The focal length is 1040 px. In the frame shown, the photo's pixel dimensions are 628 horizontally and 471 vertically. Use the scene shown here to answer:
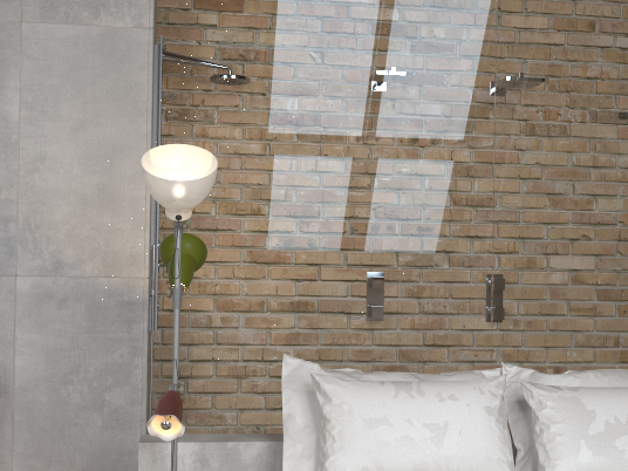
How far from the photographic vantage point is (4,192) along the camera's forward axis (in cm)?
464

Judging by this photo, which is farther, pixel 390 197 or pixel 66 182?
pixel 66 182

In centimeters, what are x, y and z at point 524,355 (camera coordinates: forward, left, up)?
(426, -87, -50)

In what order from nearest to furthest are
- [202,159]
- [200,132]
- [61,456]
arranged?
[202,159] → [200,132] → [61,456]

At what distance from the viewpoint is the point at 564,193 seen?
4303mm

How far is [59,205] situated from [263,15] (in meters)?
1.29

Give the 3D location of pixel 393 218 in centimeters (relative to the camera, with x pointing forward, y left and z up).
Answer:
(421, -32, 7)

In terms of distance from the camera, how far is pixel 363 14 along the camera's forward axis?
4226mm

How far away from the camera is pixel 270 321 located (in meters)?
4.13

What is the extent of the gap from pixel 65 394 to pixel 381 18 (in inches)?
84.4

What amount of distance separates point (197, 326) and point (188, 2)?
4.19ft

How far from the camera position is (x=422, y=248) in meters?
4.22

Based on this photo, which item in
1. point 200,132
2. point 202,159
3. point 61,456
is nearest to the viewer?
point 202,159

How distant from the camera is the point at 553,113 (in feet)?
14.1

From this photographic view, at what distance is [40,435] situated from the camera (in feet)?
15.1

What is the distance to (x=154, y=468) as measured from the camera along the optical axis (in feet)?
12.6

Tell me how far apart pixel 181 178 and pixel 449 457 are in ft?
4.46

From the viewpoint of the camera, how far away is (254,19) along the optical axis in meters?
4.17

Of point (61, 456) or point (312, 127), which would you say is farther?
point (61, 456)

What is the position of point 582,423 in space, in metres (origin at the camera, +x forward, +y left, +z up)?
(3.68, -0.96, -0.67)

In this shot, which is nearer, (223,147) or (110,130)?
(223,147)

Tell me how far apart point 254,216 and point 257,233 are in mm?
70

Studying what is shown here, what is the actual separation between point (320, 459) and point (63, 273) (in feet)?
5.51
